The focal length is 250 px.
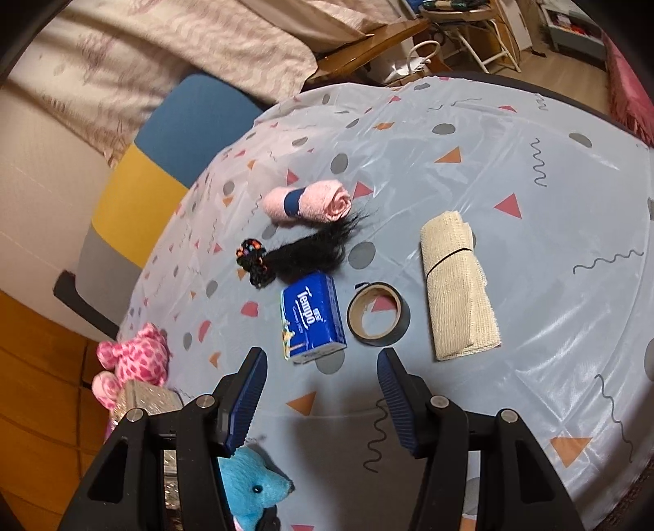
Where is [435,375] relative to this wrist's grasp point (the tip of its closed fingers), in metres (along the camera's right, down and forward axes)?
(0.080, 0.028, 0.029)

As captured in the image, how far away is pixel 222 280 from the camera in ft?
1.257

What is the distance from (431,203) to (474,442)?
8.36 inches

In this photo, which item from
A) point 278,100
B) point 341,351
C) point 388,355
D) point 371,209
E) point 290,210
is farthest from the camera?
point 278,100

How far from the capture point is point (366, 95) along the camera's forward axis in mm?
409

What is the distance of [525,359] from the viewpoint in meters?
0.120

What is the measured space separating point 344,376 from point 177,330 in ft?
1.222

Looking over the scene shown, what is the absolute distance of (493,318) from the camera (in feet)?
0.459

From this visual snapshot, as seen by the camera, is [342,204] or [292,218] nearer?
[342,204]

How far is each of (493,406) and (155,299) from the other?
0.724m

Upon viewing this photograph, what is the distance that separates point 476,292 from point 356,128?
326 millimetres

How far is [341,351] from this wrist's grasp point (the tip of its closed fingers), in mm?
90

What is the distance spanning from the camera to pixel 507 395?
0.118 metres

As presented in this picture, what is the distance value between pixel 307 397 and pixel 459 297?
157 millimetres

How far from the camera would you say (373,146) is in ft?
0.962

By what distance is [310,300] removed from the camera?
0.224 metres

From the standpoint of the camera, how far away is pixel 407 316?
0.186m

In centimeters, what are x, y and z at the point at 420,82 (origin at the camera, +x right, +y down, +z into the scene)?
(17.2, -35.3, 30.4)

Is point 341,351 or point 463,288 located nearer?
point 463,288

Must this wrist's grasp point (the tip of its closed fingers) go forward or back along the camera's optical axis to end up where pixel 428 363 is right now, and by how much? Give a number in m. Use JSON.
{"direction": "forward", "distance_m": 0.036}

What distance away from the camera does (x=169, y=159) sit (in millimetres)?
677

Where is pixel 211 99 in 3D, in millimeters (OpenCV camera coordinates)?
(-377, -636, 623)

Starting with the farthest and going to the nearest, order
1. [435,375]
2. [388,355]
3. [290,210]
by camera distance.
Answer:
1. [290,210]
2. [435,375]
3. [388,355]

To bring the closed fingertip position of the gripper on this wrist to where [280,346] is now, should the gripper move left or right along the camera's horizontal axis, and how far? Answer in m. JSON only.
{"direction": "left", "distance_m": 0.045}

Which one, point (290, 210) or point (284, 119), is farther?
point (284, 119)

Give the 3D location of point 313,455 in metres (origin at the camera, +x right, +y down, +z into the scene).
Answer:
(-0.007, 0.148, 0.182)

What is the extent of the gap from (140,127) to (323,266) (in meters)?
1.077
